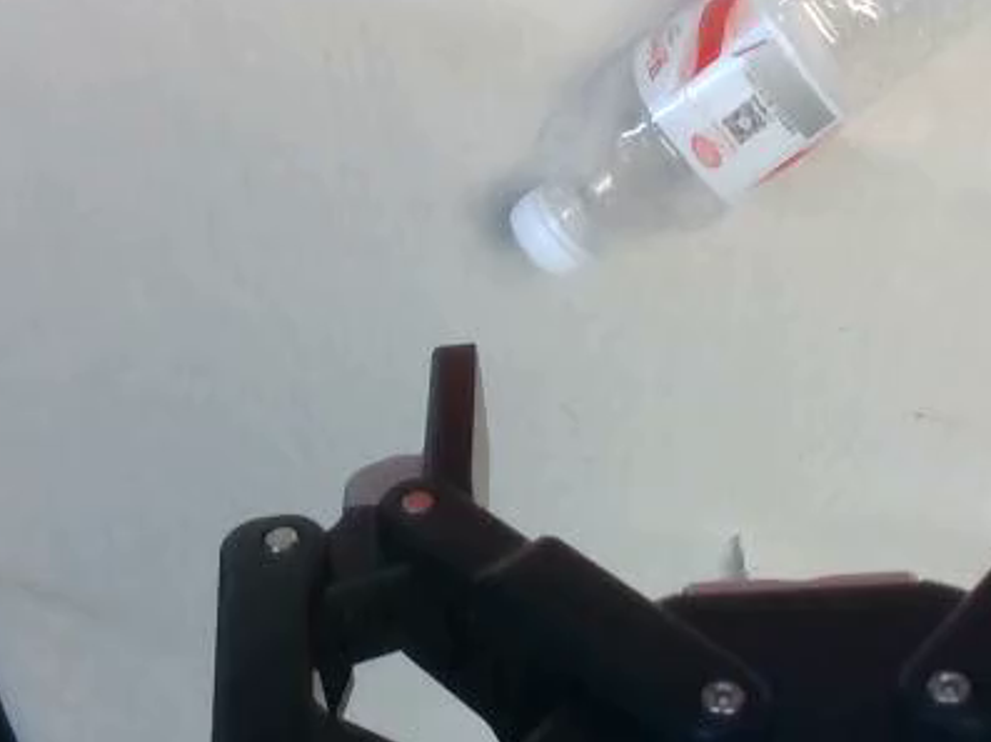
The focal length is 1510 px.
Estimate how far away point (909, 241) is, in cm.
60.2
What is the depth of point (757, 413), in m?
0.658
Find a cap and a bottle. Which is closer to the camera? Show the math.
Cap: at (540, 228), depth ≈ 54.6 cm
Bottle: at (717, 98), depth ≈ 49.6 cm
Comparison: 49.6 < 54.6
Answer: bottle
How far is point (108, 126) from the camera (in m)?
0.568
